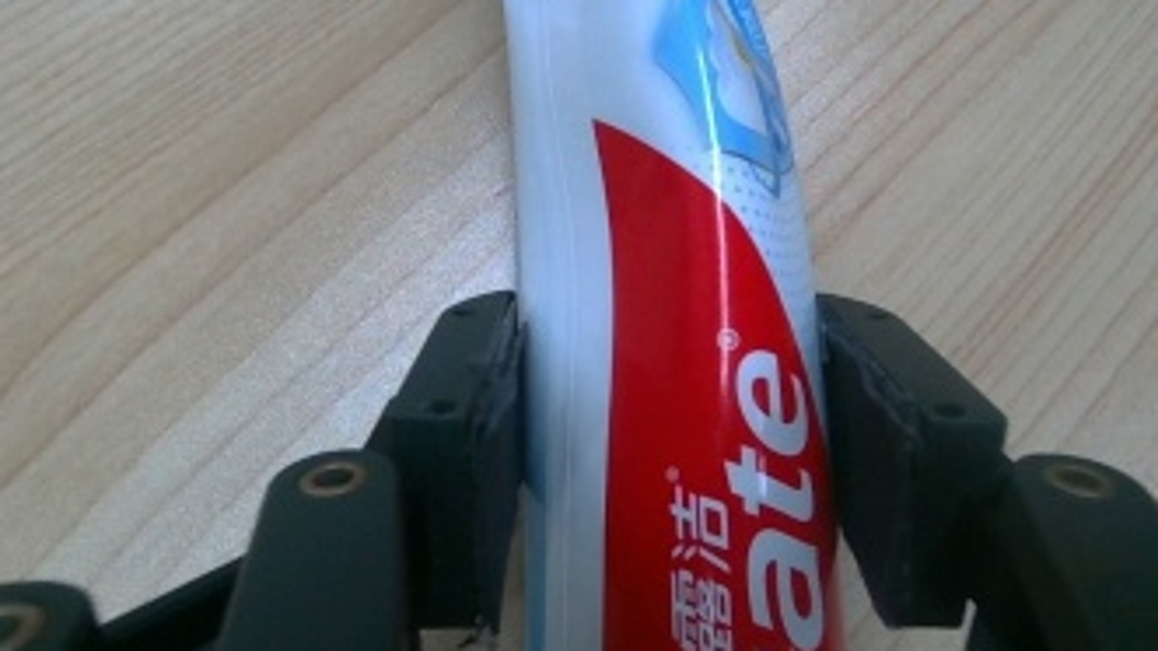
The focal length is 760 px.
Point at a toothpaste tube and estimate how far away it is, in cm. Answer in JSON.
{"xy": [683, 621], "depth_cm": 7.7}
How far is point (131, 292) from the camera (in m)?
0.116
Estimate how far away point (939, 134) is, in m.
0.133
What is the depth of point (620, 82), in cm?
9.1
